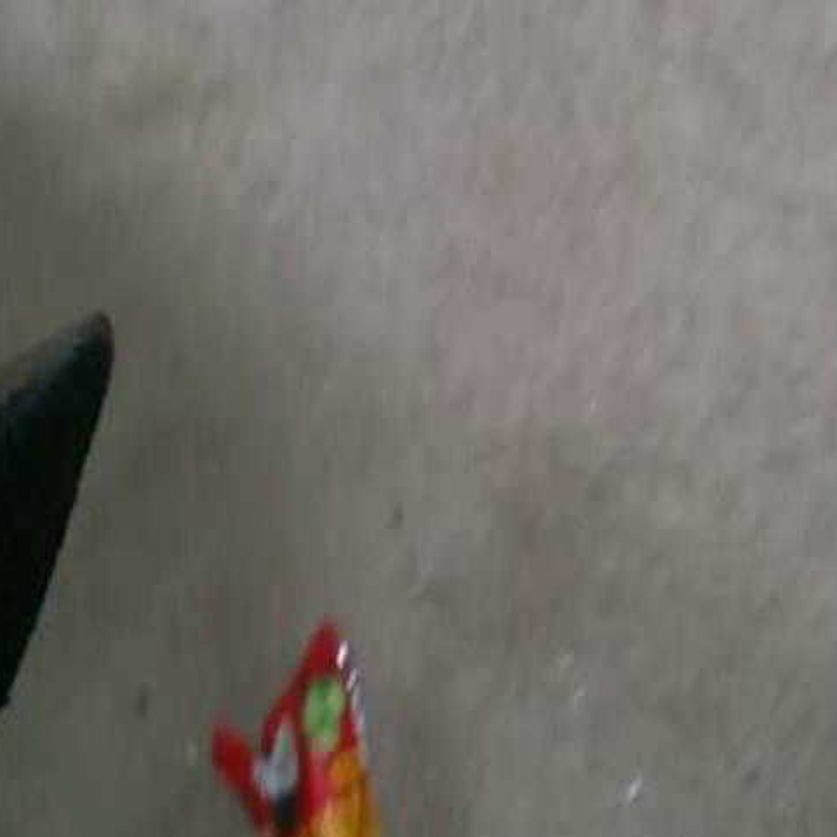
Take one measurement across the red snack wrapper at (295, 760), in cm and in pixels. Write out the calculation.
True span ~ 3.9 cm
Edge pixels: (218, 773), (364, 750)
Apparent span = sqrt((364 - 218)**2 + (773 - 750)**2) = 148 px
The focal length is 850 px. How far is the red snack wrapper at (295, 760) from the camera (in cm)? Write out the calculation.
Distance from the camera = focal length * true span / apparent span = 850 * 3.9 / 148 = 22.4 cm
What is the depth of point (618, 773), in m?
0.219
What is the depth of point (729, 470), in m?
0.252
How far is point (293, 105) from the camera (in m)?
0.313
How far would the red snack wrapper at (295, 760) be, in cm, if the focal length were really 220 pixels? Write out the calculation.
Distance from the camera = focal length * true span / apparent span = 220 * 3.9 / 148 = 5.8 cm
